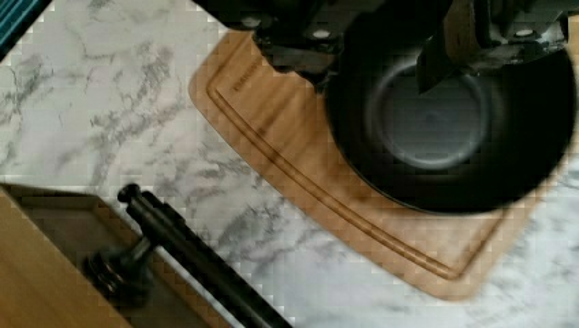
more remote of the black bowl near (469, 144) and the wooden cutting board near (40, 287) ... the black bowl
